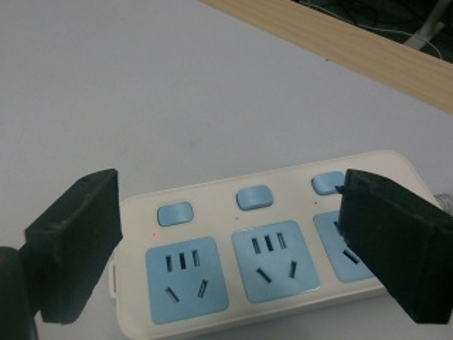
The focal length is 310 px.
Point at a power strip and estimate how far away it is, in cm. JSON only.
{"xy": [234, 258], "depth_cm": 14.5}
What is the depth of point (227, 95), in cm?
24.8
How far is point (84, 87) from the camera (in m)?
0.26
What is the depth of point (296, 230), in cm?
15.1
